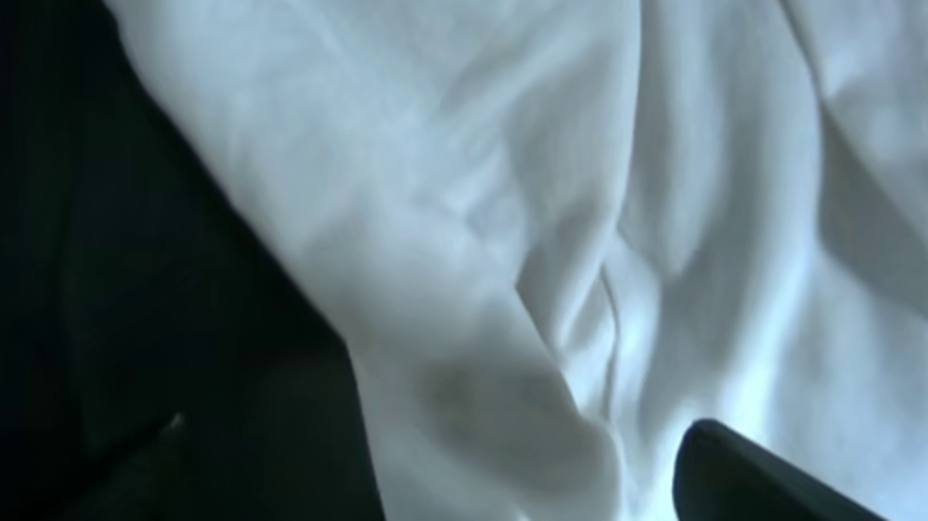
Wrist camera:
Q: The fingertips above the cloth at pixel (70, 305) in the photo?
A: No.
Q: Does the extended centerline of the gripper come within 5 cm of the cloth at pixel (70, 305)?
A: no
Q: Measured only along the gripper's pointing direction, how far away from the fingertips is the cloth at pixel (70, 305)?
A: 4.4 cm along the approach axis.
